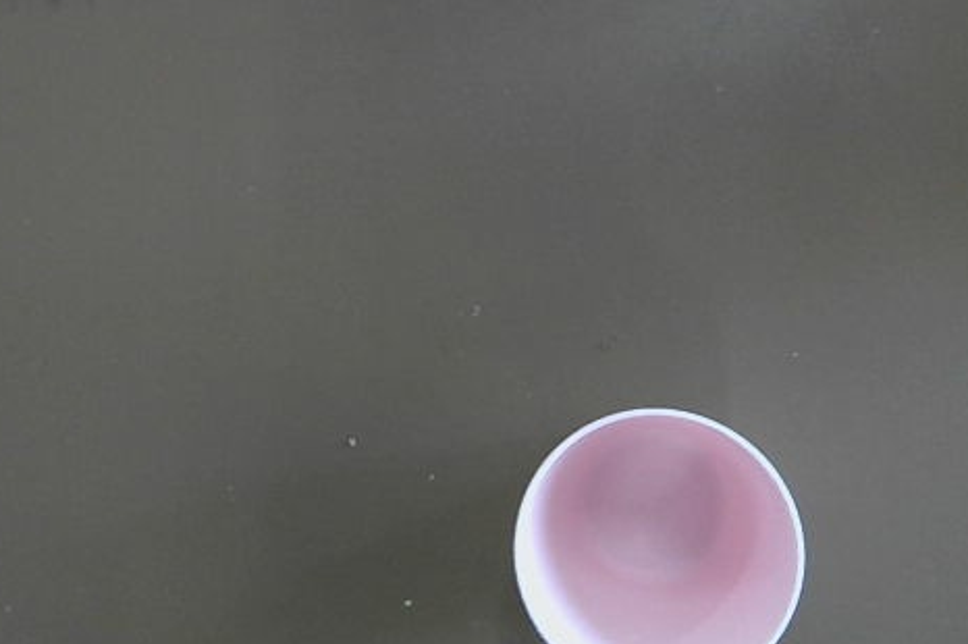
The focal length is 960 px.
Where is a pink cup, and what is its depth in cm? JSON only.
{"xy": [659, 551], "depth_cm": 33.5}
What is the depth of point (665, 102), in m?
0.350
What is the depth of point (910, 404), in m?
0.333
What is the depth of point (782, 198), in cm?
34.3
